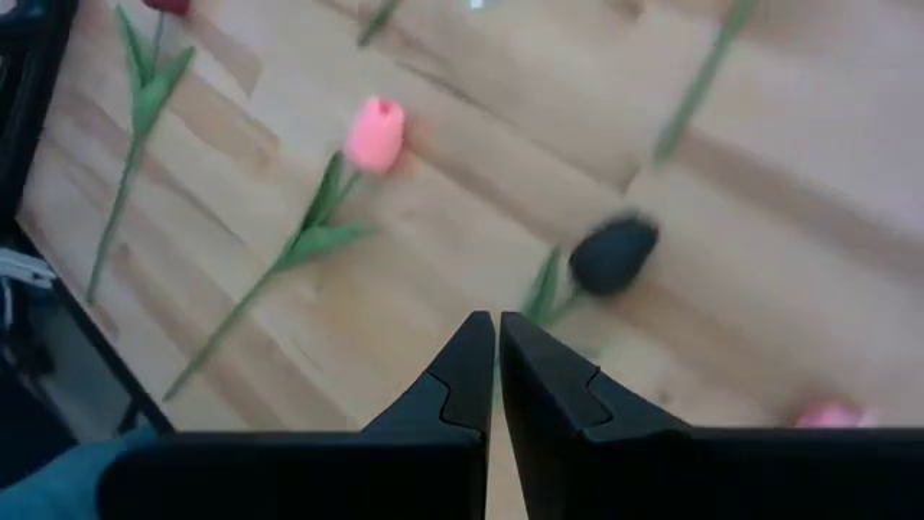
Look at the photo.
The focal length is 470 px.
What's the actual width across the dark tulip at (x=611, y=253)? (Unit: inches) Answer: Just about 1.1in.
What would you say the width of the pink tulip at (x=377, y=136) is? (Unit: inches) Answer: Approximately 1.2in.
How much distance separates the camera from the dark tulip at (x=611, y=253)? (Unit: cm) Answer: 22.7cm.
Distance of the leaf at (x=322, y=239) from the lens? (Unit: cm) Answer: 32.7cm from the camera.
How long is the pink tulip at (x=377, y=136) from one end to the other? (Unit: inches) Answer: About 1.8in, I think.
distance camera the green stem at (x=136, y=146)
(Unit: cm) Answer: That's 43.6cm.
